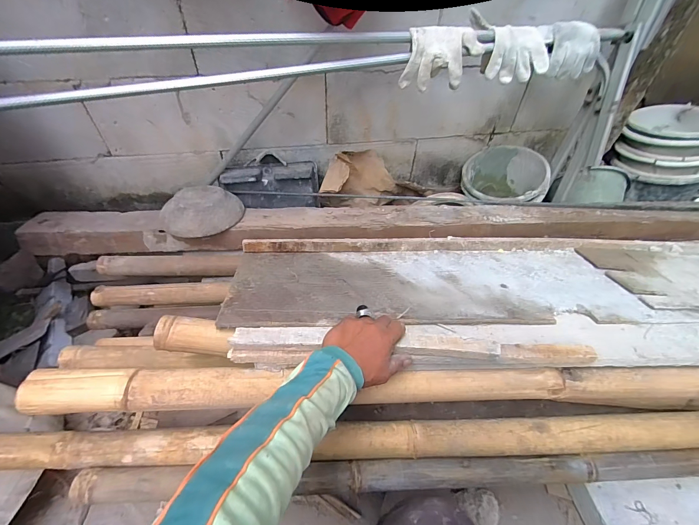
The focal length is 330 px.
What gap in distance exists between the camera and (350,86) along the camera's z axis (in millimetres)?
912

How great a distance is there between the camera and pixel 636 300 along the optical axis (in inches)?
28.82

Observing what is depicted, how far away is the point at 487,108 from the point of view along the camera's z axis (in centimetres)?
103.5

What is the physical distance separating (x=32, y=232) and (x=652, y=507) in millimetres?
1543

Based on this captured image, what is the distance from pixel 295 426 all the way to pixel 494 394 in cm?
37.7

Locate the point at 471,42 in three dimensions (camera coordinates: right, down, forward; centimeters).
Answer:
(25.6, -46.1, 69.8)

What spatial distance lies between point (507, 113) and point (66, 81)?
47.75 inches

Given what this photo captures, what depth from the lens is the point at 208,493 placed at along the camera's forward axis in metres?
0.255

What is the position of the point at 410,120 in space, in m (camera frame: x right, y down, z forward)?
(0.186, -0.432, 1.014)

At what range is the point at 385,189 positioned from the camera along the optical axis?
107.5 centimetres

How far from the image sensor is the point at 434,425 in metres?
0.571

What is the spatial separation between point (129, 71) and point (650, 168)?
5.231ft

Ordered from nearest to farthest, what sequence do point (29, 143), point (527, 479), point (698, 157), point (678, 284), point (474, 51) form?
point (527, 479) → point (474, 51) → point (678, 284) → point (29, 143) → point (698, 157)

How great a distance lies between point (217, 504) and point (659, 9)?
1.161 metres

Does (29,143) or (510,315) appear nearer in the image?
(510,315)

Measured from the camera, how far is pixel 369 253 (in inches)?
33.61

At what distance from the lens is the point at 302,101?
93.6 centimetres

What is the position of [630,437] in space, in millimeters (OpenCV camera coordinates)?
(486, 303, 576)

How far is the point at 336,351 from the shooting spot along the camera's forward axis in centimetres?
45.3

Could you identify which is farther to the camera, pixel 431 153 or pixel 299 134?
pixel 431 153

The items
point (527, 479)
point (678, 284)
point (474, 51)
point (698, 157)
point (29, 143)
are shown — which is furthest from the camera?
point (698, 157)

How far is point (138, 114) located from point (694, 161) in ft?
5.468
